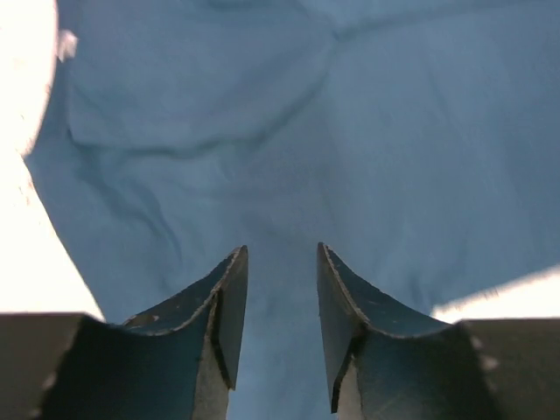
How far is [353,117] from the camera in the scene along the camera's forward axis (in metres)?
0.278

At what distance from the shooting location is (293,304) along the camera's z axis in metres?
0.262

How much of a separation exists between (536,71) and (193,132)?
29.6 centimetres

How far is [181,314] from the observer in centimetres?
7.7

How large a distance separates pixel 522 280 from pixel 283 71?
259 millimetres

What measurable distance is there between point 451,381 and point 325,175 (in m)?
0.241

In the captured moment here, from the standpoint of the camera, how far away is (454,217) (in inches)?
10.92

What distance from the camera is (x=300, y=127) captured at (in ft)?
0.899

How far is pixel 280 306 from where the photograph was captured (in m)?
0.261

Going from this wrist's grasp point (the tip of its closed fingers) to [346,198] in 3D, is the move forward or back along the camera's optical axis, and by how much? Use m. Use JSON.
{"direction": "forward", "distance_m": 0.123}

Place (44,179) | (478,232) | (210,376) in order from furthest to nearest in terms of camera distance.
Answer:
1. (478,232)
2. (44,179)
3. (210,376)

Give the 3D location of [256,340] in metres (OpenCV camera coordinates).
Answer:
(-0.021, 0.097, 0.257)

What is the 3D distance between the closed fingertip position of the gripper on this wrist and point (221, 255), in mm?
122

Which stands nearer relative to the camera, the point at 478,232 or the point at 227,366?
the point at 227,366

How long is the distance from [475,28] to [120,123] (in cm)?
30.7

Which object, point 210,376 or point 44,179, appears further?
point 44,179

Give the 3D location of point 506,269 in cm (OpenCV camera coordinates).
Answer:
(18.0, 4.7, 27.7)

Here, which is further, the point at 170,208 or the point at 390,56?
the point at 390,56

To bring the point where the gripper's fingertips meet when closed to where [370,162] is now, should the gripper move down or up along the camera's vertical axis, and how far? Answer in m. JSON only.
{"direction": "up", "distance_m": 0.058}

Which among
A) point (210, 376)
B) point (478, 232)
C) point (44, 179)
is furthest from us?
point (478, 232)

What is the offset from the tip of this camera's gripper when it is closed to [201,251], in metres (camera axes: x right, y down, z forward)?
(-0.061, 0.012, 0.110)

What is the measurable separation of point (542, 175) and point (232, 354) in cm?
30.4

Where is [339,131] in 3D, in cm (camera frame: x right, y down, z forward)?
(4.3, -6.4, 27.6)

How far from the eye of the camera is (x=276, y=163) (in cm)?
27.0

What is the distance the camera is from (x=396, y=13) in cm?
28.9

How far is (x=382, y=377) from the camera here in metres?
0.057

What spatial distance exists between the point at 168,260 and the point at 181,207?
0.041m
